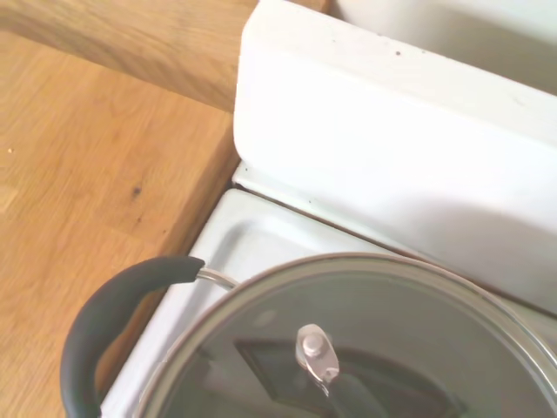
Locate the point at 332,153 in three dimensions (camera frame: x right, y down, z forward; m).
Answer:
(0.026, -0.033, 0.298)

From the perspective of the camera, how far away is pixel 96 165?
33.4 centimetres

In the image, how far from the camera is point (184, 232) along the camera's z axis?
32.4cm

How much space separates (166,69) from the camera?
0.393 metres

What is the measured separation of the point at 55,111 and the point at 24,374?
16.8cm

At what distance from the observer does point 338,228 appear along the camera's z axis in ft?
1.109

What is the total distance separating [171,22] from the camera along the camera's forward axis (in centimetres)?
40.8

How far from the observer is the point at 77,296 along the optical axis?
0.982 ft

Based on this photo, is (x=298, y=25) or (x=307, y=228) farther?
(x=307, y=228)

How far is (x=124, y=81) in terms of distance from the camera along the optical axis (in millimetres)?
359

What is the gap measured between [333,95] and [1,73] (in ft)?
0.792

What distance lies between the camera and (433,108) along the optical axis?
0.254 meters

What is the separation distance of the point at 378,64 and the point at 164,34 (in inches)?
8.19

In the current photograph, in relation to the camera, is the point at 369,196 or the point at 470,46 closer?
the point at 369,196

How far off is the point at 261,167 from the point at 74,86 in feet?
0.470

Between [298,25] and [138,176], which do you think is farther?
[138,176]

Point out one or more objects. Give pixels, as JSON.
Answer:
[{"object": "pot", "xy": [113, 323]}, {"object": "silver rivet", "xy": [314, 351]}, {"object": "glass lid", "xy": [365, 340]}]

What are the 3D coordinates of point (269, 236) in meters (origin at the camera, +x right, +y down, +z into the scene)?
(-0.011, 0.016, 0.334)
